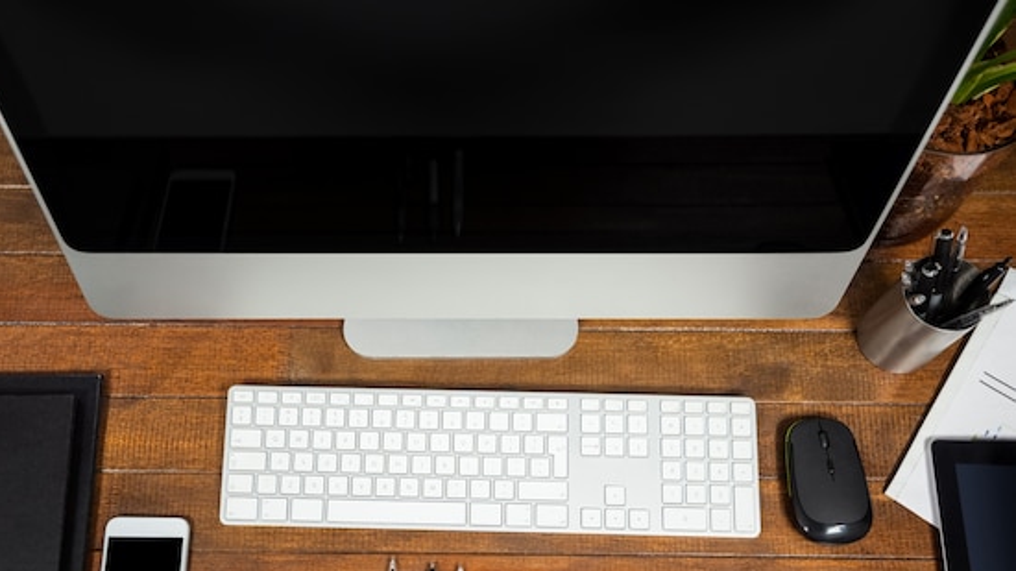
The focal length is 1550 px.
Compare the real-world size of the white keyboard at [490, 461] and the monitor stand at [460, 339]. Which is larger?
white keyboard
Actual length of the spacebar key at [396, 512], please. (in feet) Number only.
0.4
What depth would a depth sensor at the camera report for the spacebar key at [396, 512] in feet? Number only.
4.0
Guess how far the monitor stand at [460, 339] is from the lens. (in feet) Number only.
4.2
